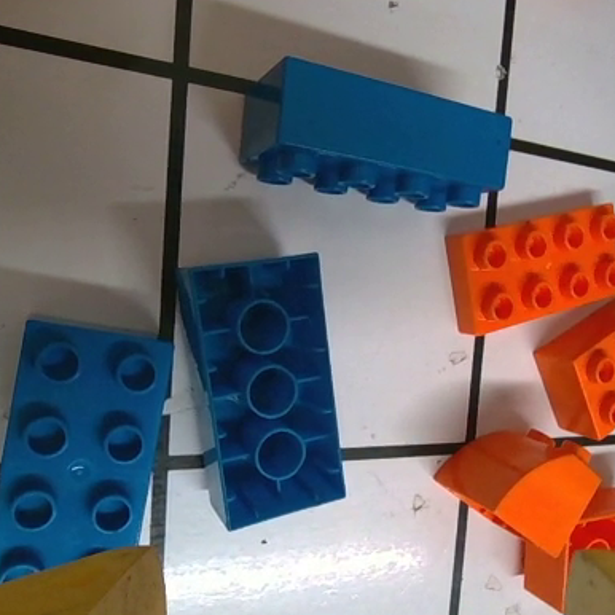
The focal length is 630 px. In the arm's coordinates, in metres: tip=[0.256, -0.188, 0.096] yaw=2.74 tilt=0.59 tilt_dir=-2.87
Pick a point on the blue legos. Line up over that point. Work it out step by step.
Blue legos: pixel (271, 386)
Going straight down, the gripper lands at: (232, 463)
Offset right in the picture ≈ 0.011 m
Offset up in the picture ≈ 0.019 m
Picture right, in the arm's axes = (cos(yaw), sin(yaw)) = (cos(2.74), sin(2.74)) = (-0.920, 0.391)
Picture up, in the arm's axes = (-sin(yaw), cos(yaw)) = (-0.391, -0.920)
Move = offset right · picture right + offset up · picture up = 0.011 · (-0.920, 0.391) + 0.019 · (-0.391, -0.920) = (-0.018, -0.013) m
New position = tip + move = (0.256, -0.188) + (-0.018, -0.013) = (0.238, -0.201) m
Distance to move = √((-0.018)² + (-0.013)²) = 0.022 m
Lined up already (within 0.02 m)? 0.022 ≥ 0.02, so no
